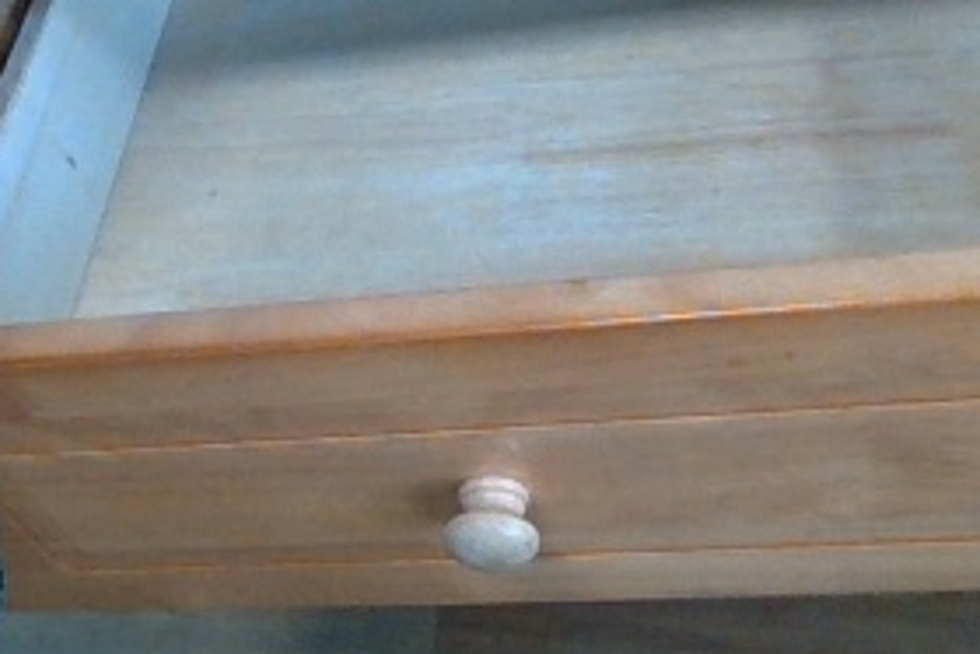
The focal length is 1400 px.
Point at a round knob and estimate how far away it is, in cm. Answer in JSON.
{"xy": [491, 533], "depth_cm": 34.5}
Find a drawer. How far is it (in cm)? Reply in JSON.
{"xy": [663, 218], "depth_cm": 45.5}
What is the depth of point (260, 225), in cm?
49.9
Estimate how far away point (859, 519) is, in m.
0.36
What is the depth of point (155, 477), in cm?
37.2
